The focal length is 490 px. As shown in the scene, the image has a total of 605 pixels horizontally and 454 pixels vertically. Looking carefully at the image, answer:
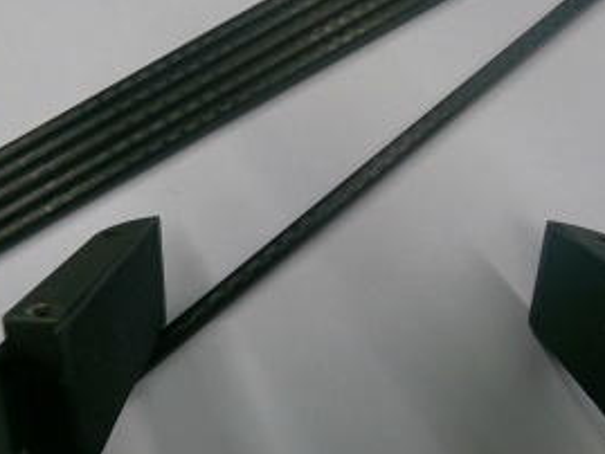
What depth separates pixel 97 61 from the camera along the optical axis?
130 mm

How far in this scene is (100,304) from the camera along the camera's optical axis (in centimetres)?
6.8

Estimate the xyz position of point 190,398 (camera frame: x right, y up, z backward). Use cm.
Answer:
(-2.3, -3.5, -10.1)

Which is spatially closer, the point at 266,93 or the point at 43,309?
the point at 43,309

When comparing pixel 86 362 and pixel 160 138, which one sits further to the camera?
pixel 160 138

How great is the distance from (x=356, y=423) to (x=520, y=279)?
4.8cm

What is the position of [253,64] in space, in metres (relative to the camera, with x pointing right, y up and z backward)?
(-0.013, 0.043, -0.127)

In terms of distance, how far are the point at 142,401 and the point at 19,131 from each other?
3.03 inches

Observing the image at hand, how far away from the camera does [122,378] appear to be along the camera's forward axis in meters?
0.075

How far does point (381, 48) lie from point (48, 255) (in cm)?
9.9

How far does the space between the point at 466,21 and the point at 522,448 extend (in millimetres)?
110

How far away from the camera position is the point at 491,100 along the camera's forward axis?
0.126 m

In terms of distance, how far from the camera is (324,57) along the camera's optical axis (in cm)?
12.7

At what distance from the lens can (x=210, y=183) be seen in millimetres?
117

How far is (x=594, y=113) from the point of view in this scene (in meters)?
0.125

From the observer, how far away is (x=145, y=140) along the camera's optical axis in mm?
118

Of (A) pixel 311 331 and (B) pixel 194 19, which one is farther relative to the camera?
(B) pixel 194 19
